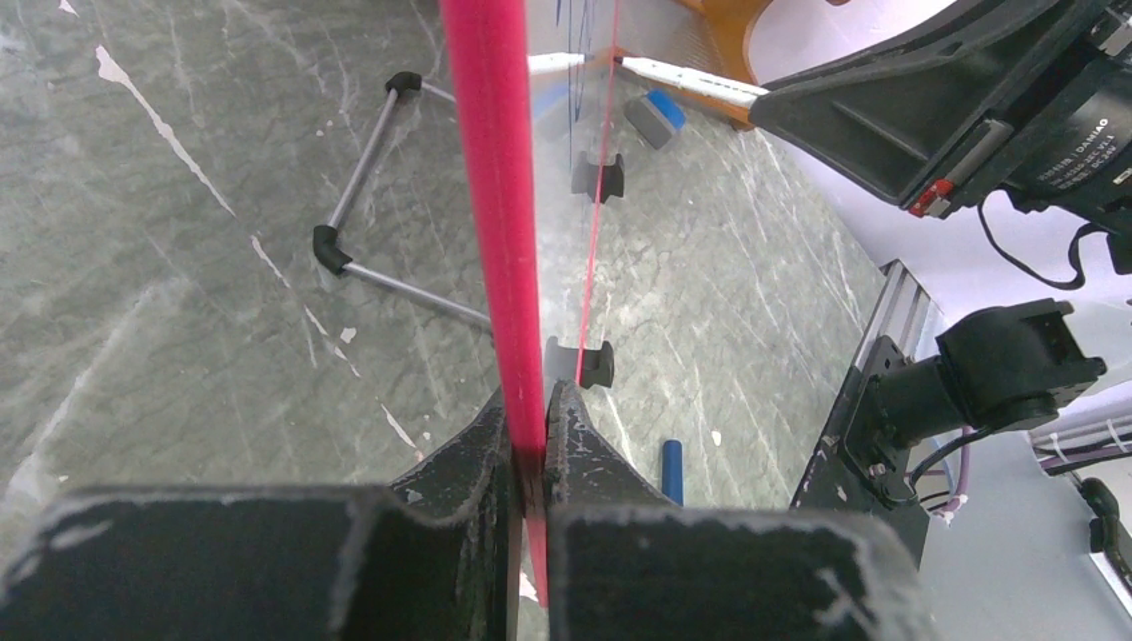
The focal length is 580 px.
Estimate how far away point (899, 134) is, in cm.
24.9
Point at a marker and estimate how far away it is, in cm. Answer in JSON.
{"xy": [701, 83], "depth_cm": 27.2}
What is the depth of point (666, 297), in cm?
42.0
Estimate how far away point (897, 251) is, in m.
0.725
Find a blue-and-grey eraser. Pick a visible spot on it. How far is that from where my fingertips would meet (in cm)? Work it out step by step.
Where the fingertips would meet: at (540, 392), depth ≈ 14.9 cm
Blue-and-grey eraser: at (654, 114), depth ≈ 49.1 cm
Forward = object depth - fingertip depth = 49.1 - 14.9 = 34.2 cm
Right of the fingertips ≈ 8.3 cm
Down from the fingertips ≈ -19.7 cm
Straight-line distance = √(forward² + right² + down²) = √(34.2² + 8.3² + (-19.7)²) = 40.3 cm
